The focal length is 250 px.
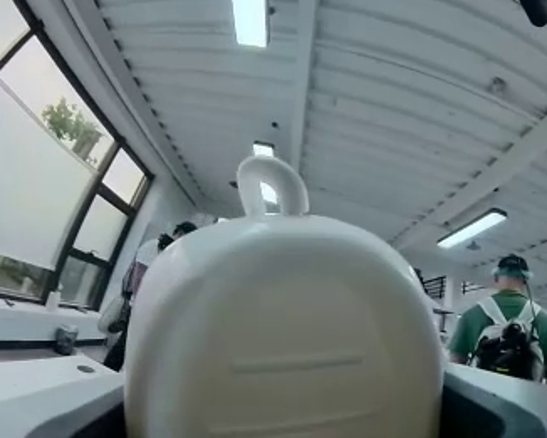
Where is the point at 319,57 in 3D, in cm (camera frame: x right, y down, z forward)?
(31.9, -117.1, 167.0)

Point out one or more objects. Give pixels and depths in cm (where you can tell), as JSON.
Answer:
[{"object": "ceiling", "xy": [420, 24], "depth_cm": 120.0}, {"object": "cream oval soap dish", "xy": [287, 400]}]

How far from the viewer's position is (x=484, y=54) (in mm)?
1160

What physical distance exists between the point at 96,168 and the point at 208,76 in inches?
67.73

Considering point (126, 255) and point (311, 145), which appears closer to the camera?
point (311, 145)

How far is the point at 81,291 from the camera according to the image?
2.694m

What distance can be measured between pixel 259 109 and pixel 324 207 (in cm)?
187.9

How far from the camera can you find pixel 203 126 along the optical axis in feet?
9.276

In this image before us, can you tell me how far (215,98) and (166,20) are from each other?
0.841 metres

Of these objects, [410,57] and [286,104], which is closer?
[410,57]

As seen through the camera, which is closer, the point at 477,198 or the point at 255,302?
the point at 255,302

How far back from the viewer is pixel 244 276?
0.069 meters

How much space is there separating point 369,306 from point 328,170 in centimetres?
295.7

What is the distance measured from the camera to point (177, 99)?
98.27 inches

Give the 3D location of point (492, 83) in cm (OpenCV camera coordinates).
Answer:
(146.5, -96.9, 128.7)

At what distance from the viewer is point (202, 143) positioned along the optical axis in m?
3.156

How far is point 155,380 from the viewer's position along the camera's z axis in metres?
0.060

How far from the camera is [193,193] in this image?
4.339 metres
